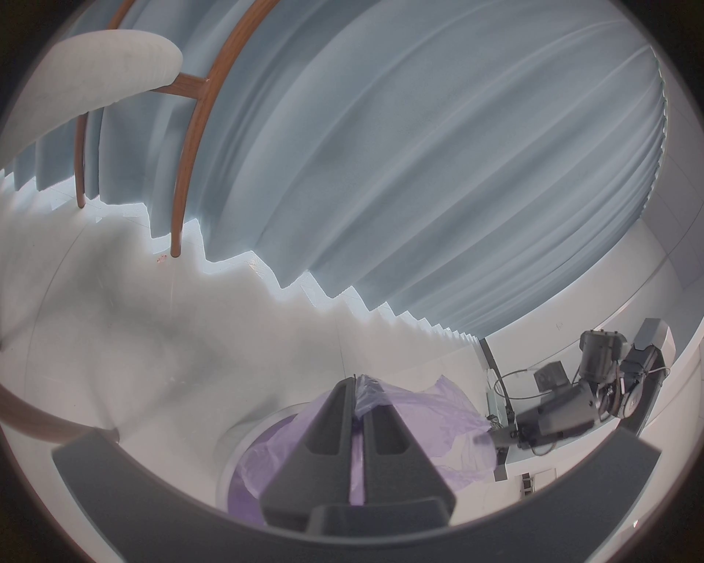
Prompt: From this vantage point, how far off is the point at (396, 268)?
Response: ~0.620 metres

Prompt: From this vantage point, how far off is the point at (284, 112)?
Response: ~0.212 metres

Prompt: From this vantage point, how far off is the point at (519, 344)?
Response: ~1.540 metres

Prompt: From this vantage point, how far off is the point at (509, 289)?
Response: ~0.949 metres

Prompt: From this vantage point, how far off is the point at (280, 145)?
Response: ~0.270 metres

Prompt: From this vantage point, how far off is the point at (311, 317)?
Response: ~0.596 metres

